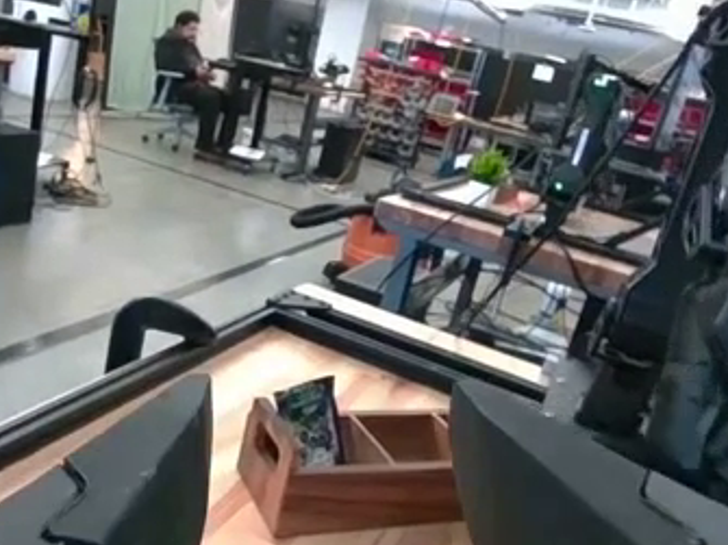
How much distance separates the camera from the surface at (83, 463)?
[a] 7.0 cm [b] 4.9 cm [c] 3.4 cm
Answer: a
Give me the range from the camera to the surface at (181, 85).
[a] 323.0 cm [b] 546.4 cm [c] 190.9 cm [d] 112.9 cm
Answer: b
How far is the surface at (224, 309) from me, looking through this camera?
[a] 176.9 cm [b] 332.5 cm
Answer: b
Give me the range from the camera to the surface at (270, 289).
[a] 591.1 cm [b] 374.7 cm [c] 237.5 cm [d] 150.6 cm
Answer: b
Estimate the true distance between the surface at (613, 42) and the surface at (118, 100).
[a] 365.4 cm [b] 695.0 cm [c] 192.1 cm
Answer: a
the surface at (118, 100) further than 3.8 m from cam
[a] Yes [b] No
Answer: a
